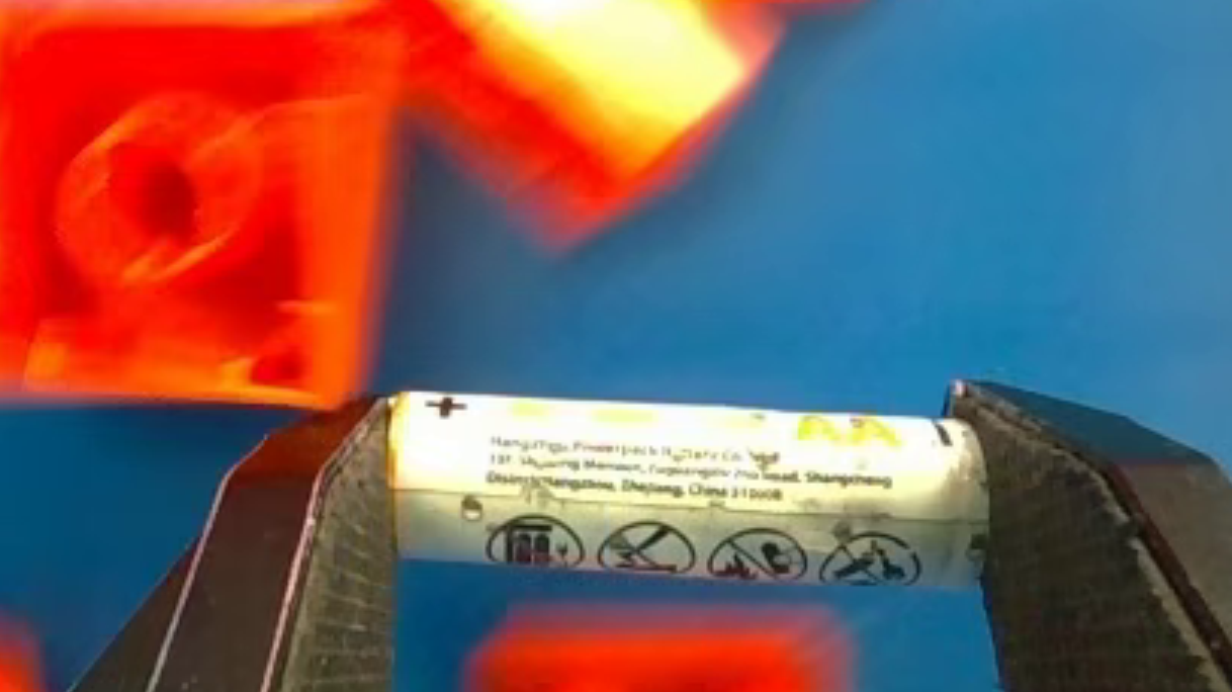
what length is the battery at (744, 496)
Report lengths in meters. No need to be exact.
0.05 m or so.
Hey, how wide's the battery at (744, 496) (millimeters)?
Somewhere near 14 mm.
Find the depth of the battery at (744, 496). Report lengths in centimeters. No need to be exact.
Estimated at 10 cm.
